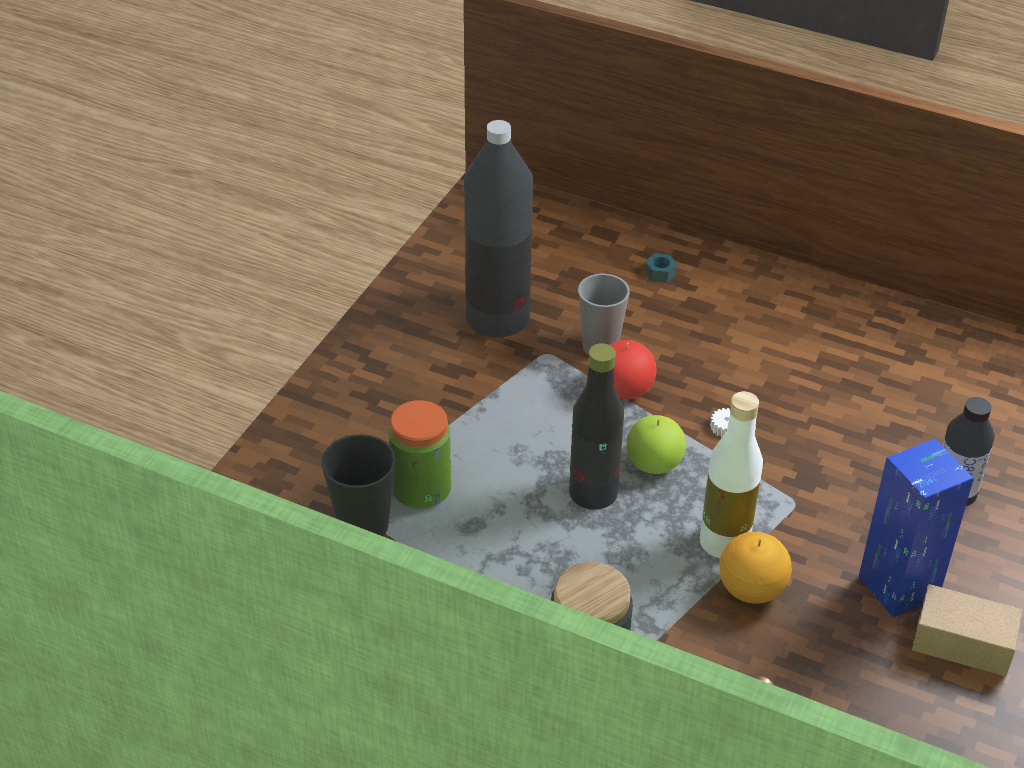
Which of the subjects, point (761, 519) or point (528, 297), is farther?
point (528, 297)

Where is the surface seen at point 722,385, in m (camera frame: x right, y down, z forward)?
(0.276, 0.002, 2.185)

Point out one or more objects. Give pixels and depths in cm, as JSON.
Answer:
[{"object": "box", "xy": [914, 525], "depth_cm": 180.2}, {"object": "nut", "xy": [660, 268], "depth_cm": 232.7}]

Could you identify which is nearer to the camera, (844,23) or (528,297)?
(528,297)

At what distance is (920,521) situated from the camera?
1794 millimetres

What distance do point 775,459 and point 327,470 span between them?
0.565 metres

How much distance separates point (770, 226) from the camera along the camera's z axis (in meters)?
2.357

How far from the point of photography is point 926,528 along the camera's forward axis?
5.939 ft

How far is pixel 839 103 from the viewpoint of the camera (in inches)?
85.84

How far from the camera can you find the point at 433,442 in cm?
194.7

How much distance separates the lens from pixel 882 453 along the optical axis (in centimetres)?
209.7

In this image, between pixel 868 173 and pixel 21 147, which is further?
pixel 21 147

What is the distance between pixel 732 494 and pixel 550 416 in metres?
0.330

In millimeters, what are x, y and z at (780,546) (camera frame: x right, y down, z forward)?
(305, 185, 1892)

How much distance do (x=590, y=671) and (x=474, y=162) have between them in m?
1.020

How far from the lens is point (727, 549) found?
189.9 cm

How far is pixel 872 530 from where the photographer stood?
1.886 m

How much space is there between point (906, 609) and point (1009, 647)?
132 millimetres
